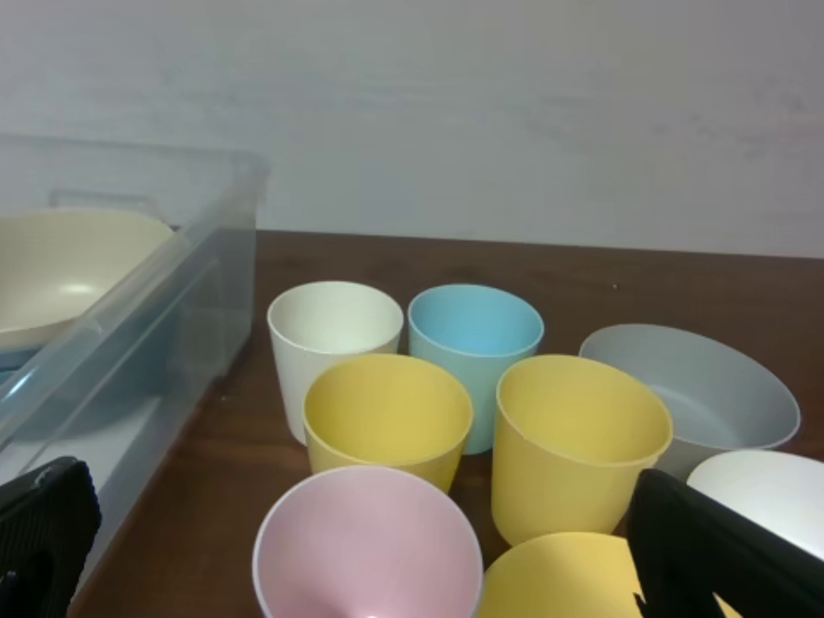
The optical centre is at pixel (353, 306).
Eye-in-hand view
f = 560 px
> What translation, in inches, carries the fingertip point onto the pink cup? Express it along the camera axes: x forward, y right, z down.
[5.3, 0.2, 2.6]
